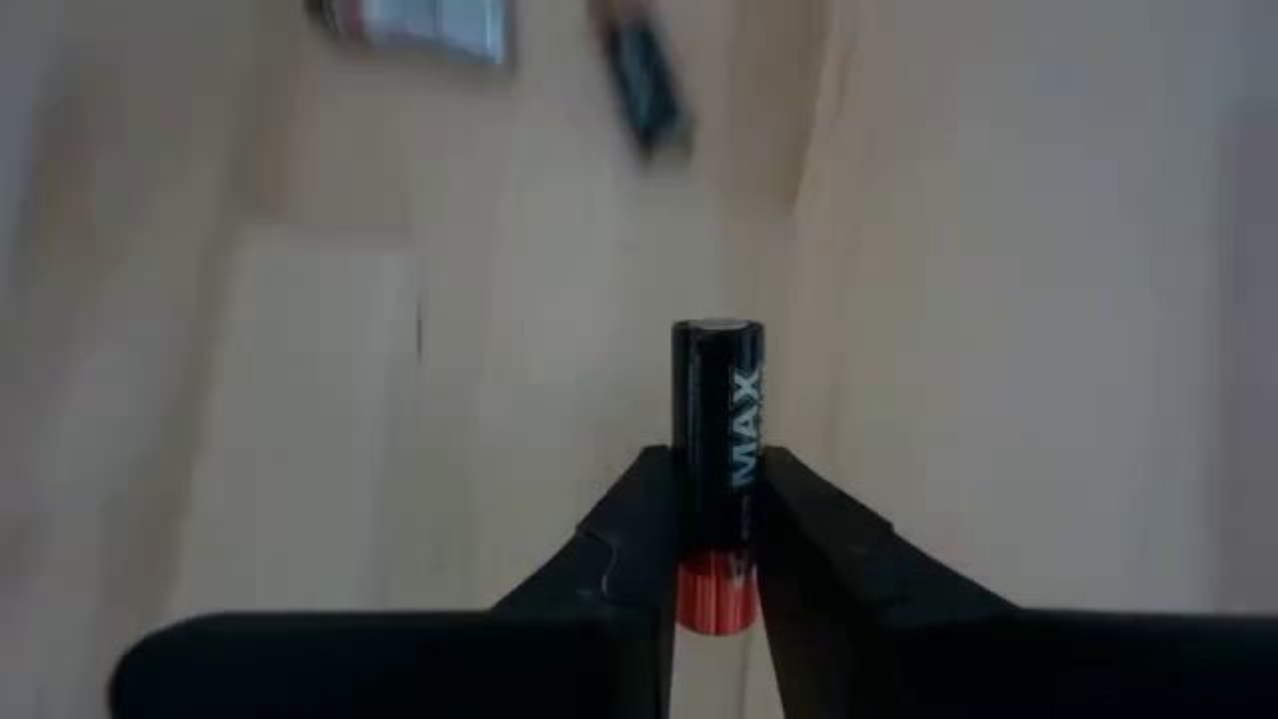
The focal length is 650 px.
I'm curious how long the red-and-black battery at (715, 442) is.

I'd put the red-and-black battery at (715, 442) at 4.4 centimeters.

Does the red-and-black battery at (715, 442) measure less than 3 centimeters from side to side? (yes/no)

yes

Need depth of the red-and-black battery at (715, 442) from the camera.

Depth: 9.1 centimeters.

